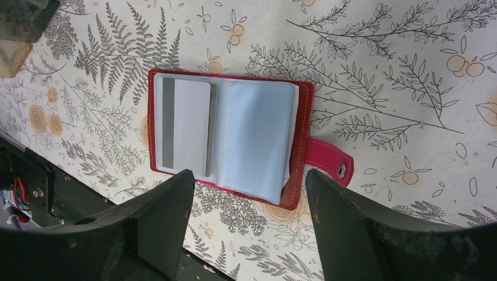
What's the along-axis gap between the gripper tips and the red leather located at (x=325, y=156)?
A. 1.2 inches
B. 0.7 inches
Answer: A
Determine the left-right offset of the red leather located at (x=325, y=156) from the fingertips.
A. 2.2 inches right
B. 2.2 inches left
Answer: A
